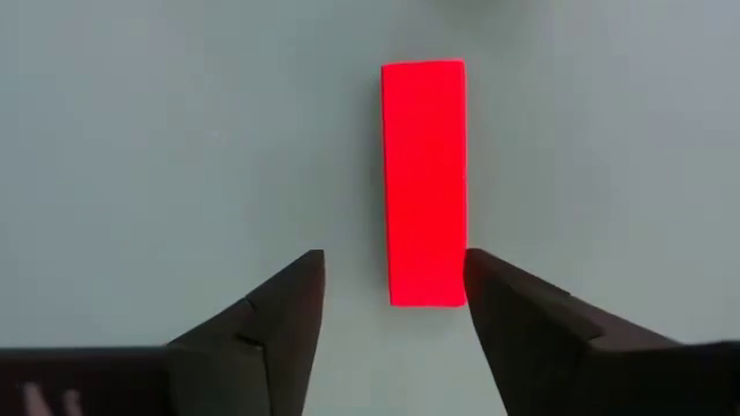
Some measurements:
[request] Work out which of the bright red flat bar block and the green table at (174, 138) is closer to the camera.
A) the bright red flat bar block
B) the green table
[reply] A)
